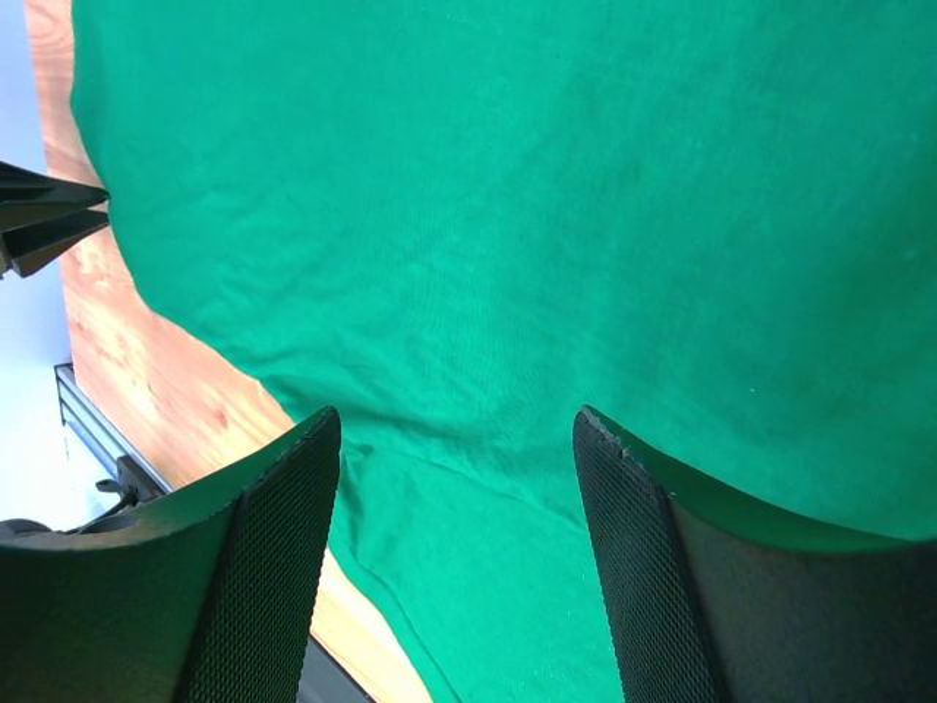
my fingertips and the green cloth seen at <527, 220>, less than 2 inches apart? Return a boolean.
false
